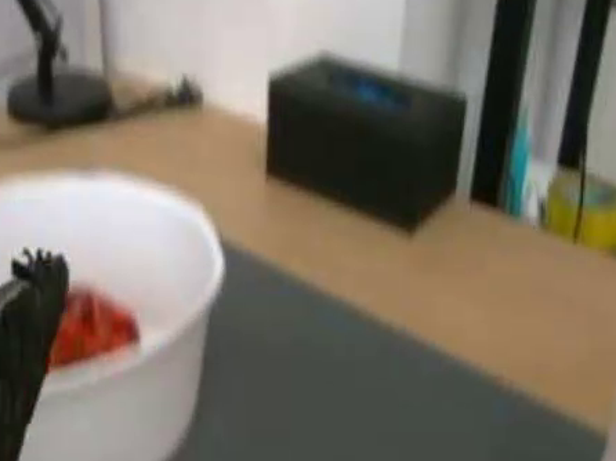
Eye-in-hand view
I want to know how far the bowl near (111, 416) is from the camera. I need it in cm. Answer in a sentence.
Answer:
It's roughly 38.3 centimetres from the lens.
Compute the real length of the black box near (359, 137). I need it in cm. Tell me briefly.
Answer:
Around 22.2 centimetres long.
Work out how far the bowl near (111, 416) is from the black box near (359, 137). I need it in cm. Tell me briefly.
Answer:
42.9 centimetres
